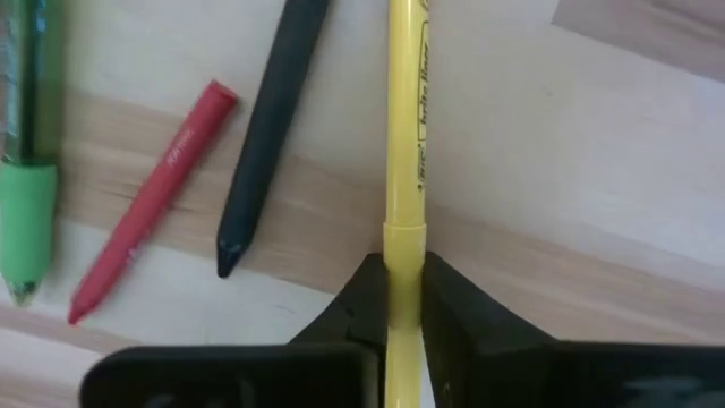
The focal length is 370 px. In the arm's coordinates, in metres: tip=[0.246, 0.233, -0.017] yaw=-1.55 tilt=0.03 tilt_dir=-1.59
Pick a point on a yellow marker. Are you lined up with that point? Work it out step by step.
Yellow marker: at (403, 249)
Where the gripper would land: (398, 268)
Error right in the image ≈ -0.002 m
Error up in the image ≈ 0.015 m
Image right, in the arm's axes = (cos(yaw), sin(yaw)) = (cos(-1.55), sin(-1.55)) = (0.021, -1.000)
Image up, in the arm's axes = (-sin(yaw), cos(yaw)) = (1.000, 0.021)
Move = error right × image right + error up × image up = -0.002 × (0.021, -1.000) + 0.015 × (1.000, 0.021) = (0.015, 0.002) m
Goal = tip + move = (0.246, 0.233) + (0.015, 0.002) = (0.261, 0.235) m
Distance to move = √(0.015² + 0.002²) = 0.015 m
Lined up (within 0.02 m)? 0.015 < 0.02, so yes
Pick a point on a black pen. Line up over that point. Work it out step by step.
Black pen: at (278, 109)
Where the gripper would land: (398, 268)
Error right in the image ≈ -0.031 m
Error up in the image ≈ 0.047 m
Image right, in the arm's axes = (cos(yaw), sin(yaw)) = (cos(-1.55), sin(-1.55)) = (0.021, -1.000)
Image up, in the arm's axes = (-sin(yaw), cos(yaw)) = (1.000, 0.021)
Move = error right × image right + error up × image up = -0.031 × (0.021, -1.000) + 0.047 × (1.000, 0.021) = (0.046, 0.032) m
Goal = tip + move = (0.246, 0.233) + (0.046, 0.032) = (0.292, 0.265) m
Distance to move = √(0.046² + 0.032²) = 0.056 m
Lined up already (within 0.02 m)? 0.056 ≥ 0.02, so no
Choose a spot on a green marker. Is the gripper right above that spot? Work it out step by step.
Green marker: at (34, 79)
Where the gripper would land: (398, 268)
Error right in the image ≈ -0.089 m
Error up in the image ≈ 0.053 m
Image right, in the arm's axes = (cos(yaw), sin(yaw)) = (cos(-1.55), sin(-1.55)) = (0.021, -1.000)
Image up, in the arm's axes = (-sin(yaw), cos(yaw)) = (1.000, 0.021)
Move = error right × image right + error up × image up = -0.089 × (0.021, -1.000) + 0.053 × (1.000, 0.021) = (0.051, 0.090) m
Goal = tip + move = (0.246, 0.233) + (0.051, 0.090) = (0.297, 0.323) m
Distance to move = √(0.051² + 0.090²) = 0.103 m
Lined up (within 0.02 m)? 0.103 ≥ 0.02, so no
